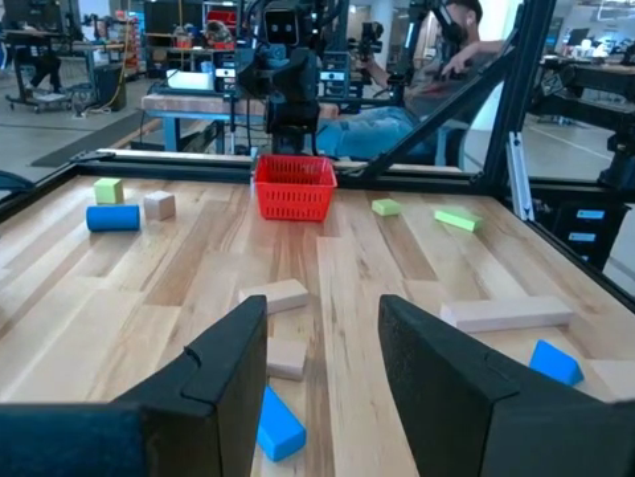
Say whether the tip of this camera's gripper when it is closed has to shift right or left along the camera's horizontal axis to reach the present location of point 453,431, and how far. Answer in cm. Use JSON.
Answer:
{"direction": "right", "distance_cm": 1.9}

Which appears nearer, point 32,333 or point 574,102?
point 32,333

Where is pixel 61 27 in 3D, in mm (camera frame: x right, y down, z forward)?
(-2532, -2088, 4060)

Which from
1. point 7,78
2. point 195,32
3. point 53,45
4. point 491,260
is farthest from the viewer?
point 7,78

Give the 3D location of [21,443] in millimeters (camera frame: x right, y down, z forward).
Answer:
(-25, 17, 34)

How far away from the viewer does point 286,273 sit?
0.473m

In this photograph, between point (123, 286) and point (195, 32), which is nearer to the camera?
point (123, 286)

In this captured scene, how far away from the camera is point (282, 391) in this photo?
31.5 centimetres

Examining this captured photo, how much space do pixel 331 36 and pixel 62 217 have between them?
0.435 meters

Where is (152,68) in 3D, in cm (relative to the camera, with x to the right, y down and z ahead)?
(-171.5, -176.7, 434.6)

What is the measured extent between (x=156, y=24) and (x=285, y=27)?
13.915 ft

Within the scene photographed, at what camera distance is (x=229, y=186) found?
733mm

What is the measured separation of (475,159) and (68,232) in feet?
2.432

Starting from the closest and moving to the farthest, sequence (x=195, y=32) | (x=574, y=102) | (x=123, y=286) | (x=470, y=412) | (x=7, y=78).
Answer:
1. (x=470, y=412)
2. (x=123, y=286)
3. (x=574, y=102)
4. (x=195, y=32)
5. (x=7, y=78)

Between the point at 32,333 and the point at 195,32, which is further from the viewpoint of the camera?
the point at 195,32

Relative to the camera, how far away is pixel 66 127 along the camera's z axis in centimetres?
398.4

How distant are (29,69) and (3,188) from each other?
4.787 m

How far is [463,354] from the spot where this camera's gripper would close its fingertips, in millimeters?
42

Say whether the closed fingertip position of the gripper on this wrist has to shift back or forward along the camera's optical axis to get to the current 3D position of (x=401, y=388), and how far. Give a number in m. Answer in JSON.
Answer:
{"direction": "back", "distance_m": 0.018}

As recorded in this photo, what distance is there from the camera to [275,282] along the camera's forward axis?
1.406ft

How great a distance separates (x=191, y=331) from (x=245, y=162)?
487 mm

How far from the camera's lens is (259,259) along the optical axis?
50.1 centimetres

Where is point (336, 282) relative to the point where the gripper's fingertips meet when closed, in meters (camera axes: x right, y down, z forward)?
(0.017, 0.028, 0.354)

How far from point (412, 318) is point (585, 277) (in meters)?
0.517

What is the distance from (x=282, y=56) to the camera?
0.549 m

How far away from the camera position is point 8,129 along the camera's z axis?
150.93 inches

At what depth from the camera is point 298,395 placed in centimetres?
31.2
